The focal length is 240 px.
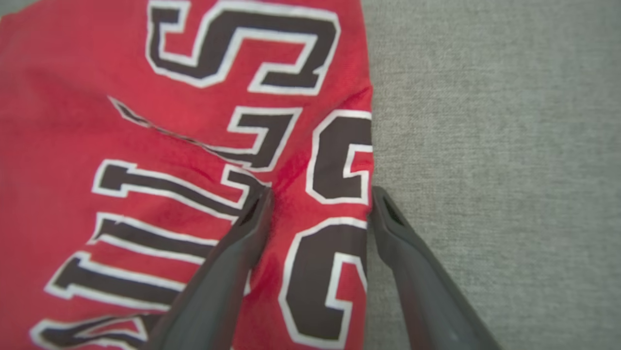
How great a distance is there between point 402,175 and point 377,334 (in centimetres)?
6.0

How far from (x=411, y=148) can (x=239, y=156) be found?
68 millimetres

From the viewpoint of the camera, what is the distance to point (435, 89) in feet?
0.337

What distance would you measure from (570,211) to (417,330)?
3.04 inches

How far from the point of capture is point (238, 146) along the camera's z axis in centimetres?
8.4

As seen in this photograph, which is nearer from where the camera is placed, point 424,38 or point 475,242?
point 475,242

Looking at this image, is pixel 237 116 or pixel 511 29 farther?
pixel 511 29

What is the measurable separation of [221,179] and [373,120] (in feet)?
0.223

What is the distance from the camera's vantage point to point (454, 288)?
6.3cm

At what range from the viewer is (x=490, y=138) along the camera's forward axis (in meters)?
0.094

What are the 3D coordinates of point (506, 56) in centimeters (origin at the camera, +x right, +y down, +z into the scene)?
(8.7, -5.2, 10.2)

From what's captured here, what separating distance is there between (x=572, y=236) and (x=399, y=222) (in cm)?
6.5

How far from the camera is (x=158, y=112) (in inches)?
3.27

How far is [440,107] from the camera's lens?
0.100m

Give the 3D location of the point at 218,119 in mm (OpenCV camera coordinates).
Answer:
(-30, -18, 78)

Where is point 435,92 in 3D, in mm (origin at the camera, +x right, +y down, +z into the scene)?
(55, -35, 102)

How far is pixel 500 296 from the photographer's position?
0.270 ft

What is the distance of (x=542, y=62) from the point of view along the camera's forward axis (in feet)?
0.325

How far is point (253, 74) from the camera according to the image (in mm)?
73

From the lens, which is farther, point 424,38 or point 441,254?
point 424,38

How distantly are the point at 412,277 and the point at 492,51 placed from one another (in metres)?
0.106
